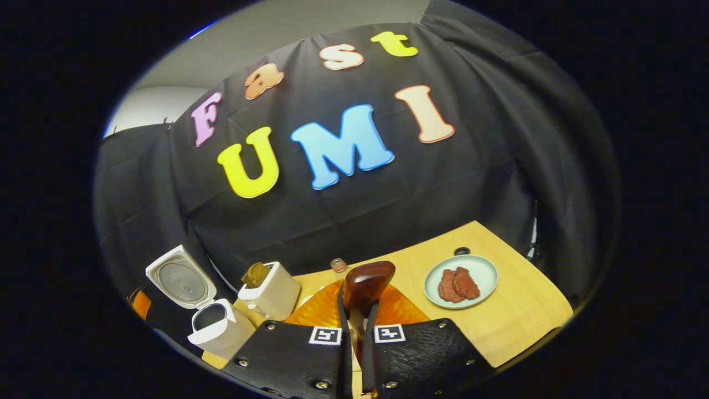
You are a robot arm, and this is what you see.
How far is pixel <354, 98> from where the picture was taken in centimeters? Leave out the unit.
62.2
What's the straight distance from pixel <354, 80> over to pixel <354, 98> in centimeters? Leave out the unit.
11.6
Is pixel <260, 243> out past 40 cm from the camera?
yes
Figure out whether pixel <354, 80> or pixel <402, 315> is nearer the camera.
pixel <402, 315>
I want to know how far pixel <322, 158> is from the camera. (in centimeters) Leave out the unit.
67.9
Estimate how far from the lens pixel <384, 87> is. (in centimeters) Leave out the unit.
60.1
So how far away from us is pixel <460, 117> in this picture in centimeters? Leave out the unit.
58.7
